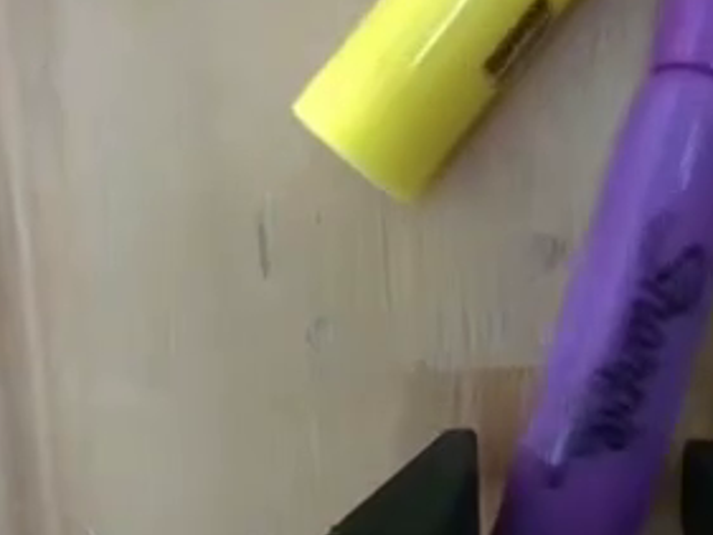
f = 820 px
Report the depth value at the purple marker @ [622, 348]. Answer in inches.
3.5 inches

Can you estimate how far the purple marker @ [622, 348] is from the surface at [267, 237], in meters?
0.052 meters

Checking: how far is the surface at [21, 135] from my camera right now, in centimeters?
12.8 centimeters

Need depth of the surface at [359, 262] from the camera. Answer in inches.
4.5 inches

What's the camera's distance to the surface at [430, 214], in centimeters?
11.2 centimeters

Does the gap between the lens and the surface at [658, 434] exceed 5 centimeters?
yes

